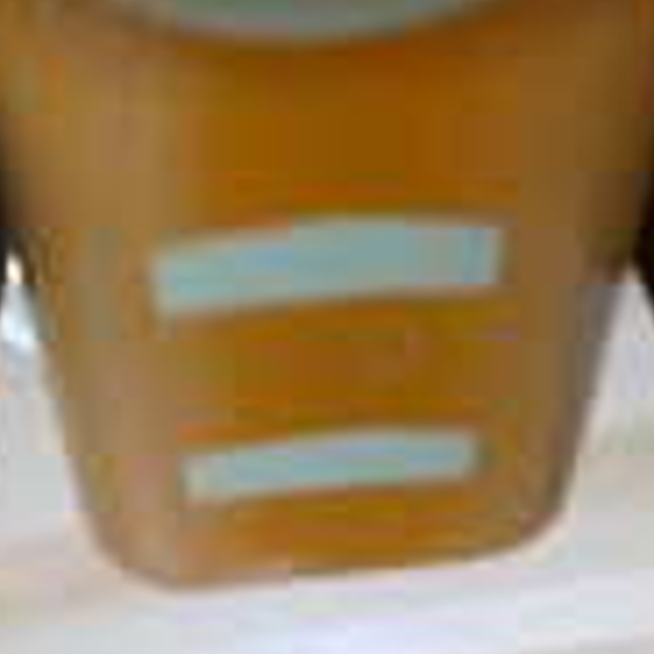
Q: Please report the distance between the lens and the surface at (579, 607). [inches] A rough figure will do.
A: Approximately 16 in.
Q: At what distance from the camera does the surface at (650, 465) appear, in inches? A rough figure will do.
A: The surface at (650, 465) sits about 14 in away.
Q: For this image, determine the depth of the surface at (643, 465). [inches] A rough figure will do.
A: 14 in or so.
Q: Is the surface at (550, 622) more distant from the camera than 7 in?
A: yes
Q: What's the as-the-crow-flies distance from the surface at (650, 465) to the surface at (579, 607), in inches? A rough figure will do.
A: My estimate is 3 in.
